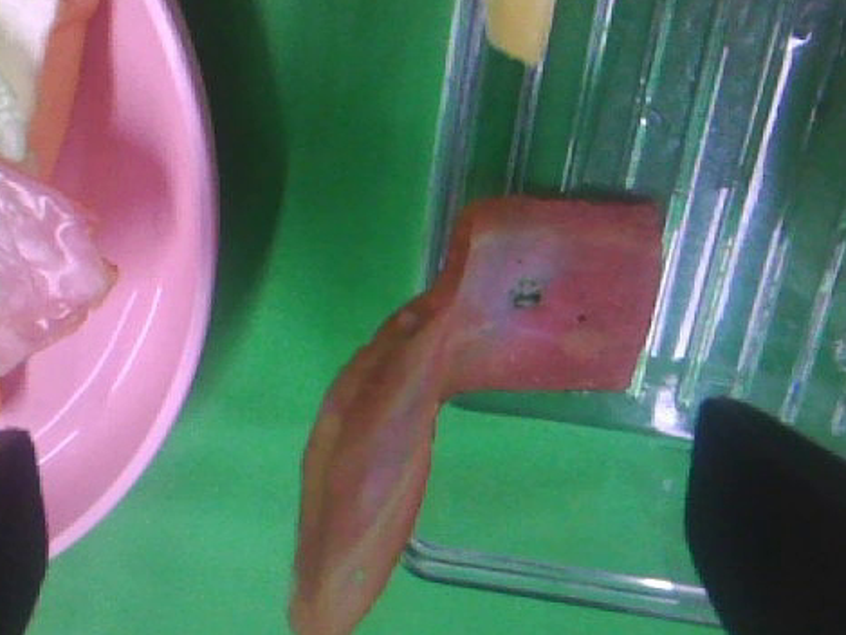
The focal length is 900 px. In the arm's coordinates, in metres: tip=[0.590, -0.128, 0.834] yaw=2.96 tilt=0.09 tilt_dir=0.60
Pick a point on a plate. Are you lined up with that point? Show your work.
Plate: pixel (98, 399)
Going straight down, the gripper lands at: (385, 514)
Offset right in the picture ≈ -0.063 m
Offset up in the picture ≈ -0.033 m, ignoring height (the point only appears above the landing spot because of the viewpoint)
Picture right, in the arm's axes = (cos(yaw), sin(yaw)) = (cos(2.96), sin(2.96)) = (-0.984, 0.181)
Picture up, in the arm's axes = (-sin(yaw), cos(yaw)) = (-0.181, -0.984)
Move = offset right × picture right + offset up × picture up = -0.063 × (-0.984, 0.181) + (-0.033) × (-0.181, -0.984) = (0.068, 0.021) m
New position = tip + move = (0.590, -0.128) + (0.068, 0.021) = (0.658, -0.107) m
Length of the move = √(0.068² + 0.021²) = 0.071 m
Lined up (within 0.02 m)? 0.071 ≥ 0.02, so no
